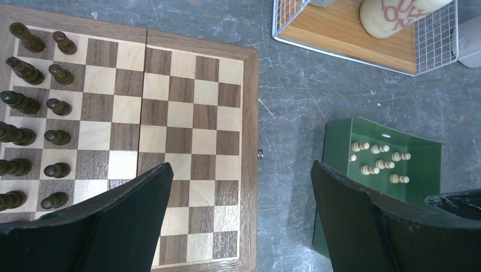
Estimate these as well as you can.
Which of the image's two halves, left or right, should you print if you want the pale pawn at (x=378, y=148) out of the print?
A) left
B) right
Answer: A)
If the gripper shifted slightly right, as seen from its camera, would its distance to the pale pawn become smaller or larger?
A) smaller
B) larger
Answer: A)
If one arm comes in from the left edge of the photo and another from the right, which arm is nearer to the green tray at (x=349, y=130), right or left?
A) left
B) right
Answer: B)
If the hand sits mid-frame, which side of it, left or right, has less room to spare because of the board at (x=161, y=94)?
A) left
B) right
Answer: A)
